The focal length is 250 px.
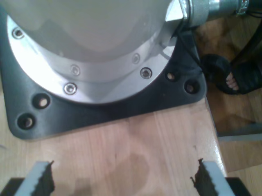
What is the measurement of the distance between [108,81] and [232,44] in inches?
39.20

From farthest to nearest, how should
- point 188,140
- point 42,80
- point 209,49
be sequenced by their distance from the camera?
point 209,49, point 188,140, point 42,80

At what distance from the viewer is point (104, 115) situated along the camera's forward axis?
0.175 m

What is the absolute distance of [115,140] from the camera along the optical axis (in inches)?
7.51

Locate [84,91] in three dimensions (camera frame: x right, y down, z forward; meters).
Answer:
(-0.031, -0.006, 0.163)

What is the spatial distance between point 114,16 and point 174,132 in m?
0.139

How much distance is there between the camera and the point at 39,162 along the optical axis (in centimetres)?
12.2

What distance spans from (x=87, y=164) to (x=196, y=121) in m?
0.090

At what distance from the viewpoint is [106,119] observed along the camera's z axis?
0.583ft

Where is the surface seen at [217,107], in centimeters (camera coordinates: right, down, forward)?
(32.9, 3.1, 95.8)

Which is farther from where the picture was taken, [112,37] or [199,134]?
[199,134]

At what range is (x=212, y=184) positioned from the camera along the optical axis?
0.105 meters

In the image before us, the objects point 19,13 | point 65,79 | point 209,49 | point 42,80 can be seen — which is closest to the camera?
point 19,13

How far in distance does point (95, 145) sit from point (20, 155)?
5.4 centimetres

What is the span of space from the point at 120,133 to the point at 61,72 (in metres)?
0.082

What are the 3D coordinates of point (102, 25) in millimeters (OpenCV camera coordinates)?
(-9, -22, 75)

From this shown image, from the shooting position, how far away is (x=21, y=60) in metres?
0.170

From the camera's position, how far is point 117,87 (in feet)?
0.516

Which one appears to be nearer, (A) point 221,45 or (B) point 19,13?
(B) point 19,13

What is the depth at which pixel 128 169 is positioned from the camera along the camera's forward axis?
189 mm

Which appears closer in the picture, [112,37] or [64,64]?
[112,37]

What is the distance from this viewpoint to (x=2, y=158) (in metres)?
0.181

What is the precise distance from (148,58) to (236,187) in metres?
0.073
